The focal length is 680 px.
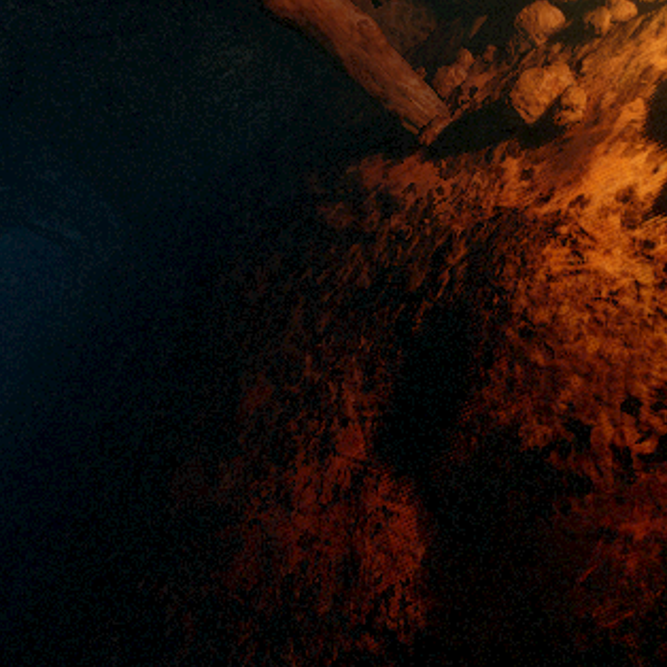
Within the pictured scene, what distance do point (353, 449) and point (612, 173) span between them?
183cm

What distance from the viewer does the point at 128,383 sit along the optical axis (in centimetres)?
573

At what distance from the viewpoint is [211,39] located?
5.85 metres

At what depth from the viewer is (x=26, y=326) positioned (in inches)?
366

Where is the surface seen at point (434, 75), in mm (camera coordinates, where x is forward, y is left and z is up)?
(4542, -709, 1793)

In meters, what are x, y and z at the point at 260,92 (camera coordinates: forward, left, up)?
(6.24, 0.64, 2.23)

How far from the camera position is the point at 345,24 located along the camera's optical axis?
13.1ft

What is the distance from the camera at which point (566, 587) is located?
7.03ft

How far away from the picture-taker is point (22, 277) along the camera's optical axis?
11.4m

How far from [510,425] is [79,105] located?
5.70 m

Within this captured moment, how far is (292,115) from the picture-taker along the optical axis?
6.45m

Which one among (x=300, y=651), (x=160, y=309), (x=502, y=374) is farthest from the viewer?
(x=160, y=309)

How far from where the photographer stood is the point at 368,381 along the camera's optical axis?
12.1 feet

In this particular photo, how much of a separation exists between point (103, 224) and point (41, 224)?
0.67 meters

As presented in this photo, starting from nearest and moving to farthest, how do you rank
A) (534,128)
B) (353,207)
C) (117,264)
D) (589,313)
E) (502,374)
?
(589,313)
(502,374)
(534,128)
(353,207)
(117,264)

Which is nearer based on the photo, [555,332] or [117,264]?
[555,332]

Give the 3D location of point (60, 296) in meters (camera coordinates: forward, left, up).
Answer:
(9.04, 3.34, 0.50)

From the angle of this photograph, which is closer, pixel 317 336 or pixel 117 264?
pixel 317 336

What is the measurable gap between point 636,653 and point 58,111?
265 inches

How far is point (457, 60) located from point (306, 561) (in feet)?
10.9

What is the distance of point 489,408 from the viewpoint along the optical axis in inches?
107

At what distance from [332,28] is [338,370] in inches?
80.1

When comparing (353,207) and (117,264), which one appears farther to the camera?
(117,264)
